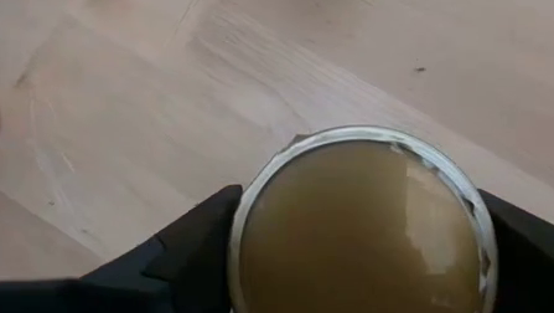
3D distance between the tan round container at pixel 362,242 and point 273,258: 0.7 in
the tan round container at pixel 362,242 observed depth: 3.2 in
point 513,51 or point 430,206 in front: point 430,206
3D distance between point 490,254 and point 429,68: 5.6 in
